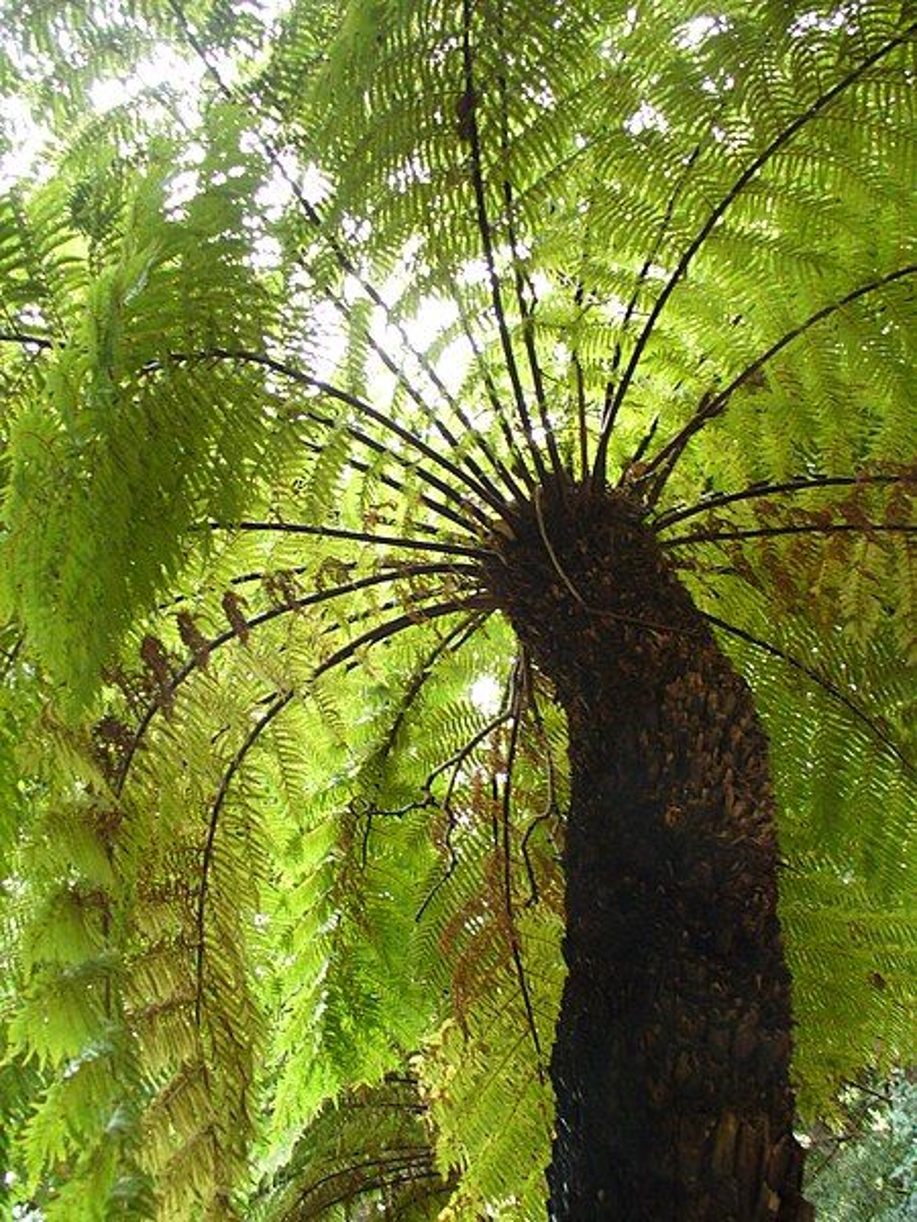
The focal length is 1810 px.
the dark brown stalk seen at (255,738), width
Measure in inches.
0.7 inches wide.

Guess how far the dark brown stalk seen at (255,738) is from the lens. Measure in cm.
Somewhere near 327.4 centimetres.

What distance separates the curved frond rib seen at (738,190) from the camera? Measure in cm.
The camera is 310.8 centimetres from the curved frond rib seen at (738,190).

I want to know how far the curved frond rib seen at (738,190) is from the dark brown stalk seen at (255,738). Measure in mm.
It comes to 1288 millimetres.

